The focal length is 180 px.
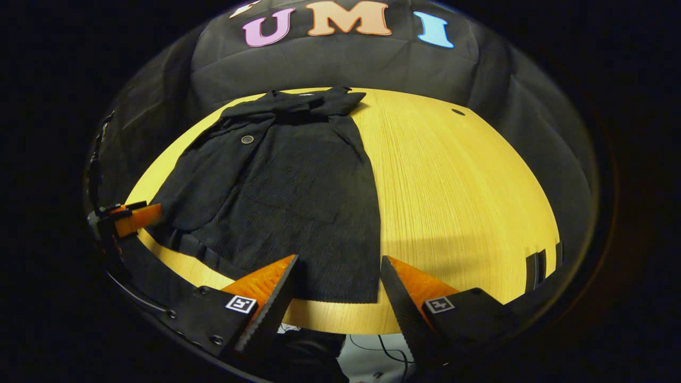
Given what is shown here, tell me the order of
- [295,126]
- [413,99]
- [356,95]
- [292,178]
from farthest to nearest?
[413,99]
[356,95]
[295,126]
[292,178]

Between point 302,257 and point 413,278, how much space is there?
97mm

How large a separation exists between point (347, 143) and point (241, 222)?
204mm

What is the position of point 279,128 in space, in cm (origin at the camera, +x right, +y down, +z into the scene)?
(-11.3, -17.5, 29.8)

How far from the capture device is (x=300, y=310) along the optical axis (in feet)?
0.405

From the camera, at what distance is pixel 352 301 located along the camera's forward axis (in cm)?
12.7

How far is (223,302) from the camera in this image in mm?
61

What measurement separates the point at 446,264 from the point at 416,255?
0.035m

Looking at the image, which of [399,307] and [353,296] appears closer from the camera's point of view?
[399,307]

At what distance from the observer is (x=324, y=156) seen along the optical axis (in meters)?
0.246

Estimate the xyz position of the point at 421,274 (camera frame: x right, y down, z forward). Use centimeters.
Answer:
(5.9, 5.3, 10.5)

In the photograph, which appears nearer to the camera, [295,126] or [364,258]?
[364,258]

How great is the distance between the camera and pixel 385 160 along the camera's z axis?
0.785 ft

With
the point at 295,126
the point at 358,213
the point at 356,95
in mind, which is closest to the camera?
the point at 358,213

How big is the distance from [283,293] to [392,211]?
0.142 metres

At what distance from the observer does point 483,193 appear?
0.650 feet

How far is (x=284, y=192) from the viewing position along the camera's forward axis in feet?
0.663

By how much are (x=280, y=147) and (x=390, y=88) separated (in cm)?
66.2

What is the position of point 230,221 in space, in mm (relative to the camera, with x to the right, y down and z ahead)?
(-123, 17, 174)

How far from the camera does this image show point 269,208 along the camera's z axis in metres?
0.187

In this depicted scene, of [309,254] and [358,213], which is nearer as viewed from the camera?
[309,254]

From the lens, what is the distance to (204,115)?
0.734 metres

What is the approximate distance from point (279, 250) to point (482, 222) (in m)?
0.243
